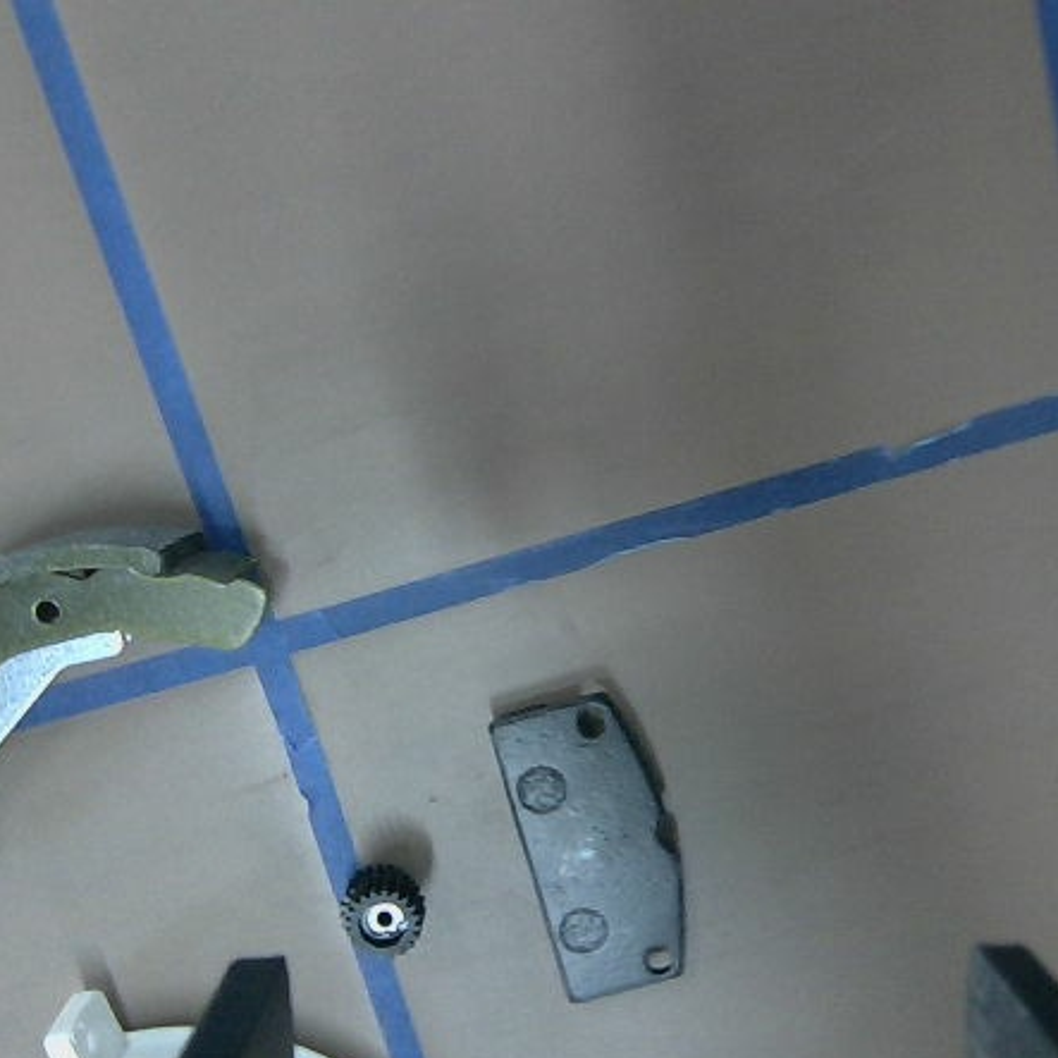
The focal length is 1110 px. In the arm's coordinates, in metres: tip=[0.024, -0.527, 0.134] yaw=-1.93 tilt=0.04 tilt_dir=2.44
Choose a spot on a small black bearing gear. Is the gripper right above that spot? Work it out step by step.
Small black bearing gear: at (380, 906)
Going straight down, the gripper lands at: (590, 708)
Gap right in the image: about -0.058 m
Gap up in the image: about -0.054 m
Image right, in the arm's axes = (cos(yaw), sin(yaw)) = (cos(-1.93), sin(-1.93)) = (-0.352, -0.936)
Image up, in the arm's axes = (-sin(yaw), cos(yaw)) = (0.936, -0.352)
Move = gap right * image right + gap up * image up = -0.058 * (-0.352, -0.936) + (-0.054) * (0.936, -0.352) = (-0.030, 0.073) m
New position = tip + move = (0.024, -0.527) + (-0.030, 0.073) = (-0.006, -0.454) m
Distance to move = sqrt((-0.030)^2 + 0.073^2) = 0.079 m
Lined up (within 0.02 m)? 0.079 >= 0.02, so no
